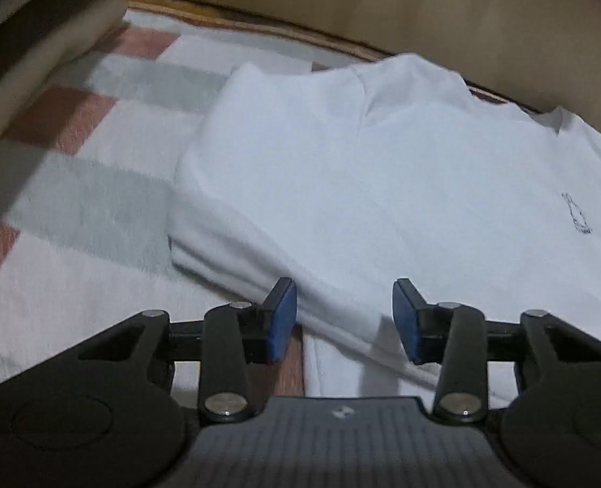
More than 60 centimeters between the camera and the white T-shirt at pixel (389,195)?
nope

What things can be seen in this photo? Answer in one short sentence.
A folded white garment lies on a checked cloth, with a dark two-fingered gripper in front and brownish padded surfaces at the edges.

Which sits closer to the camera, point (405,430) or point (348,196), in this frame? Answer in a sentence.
I'd say point (405,430).

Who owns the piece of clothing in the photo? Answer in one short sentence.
The photo doesn't show who owns it, so I can't tell.

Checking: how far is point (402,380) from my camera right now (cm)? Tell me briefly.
Close to 18.0 centimeters.

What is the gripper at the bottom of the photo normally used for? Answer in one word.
Grasping

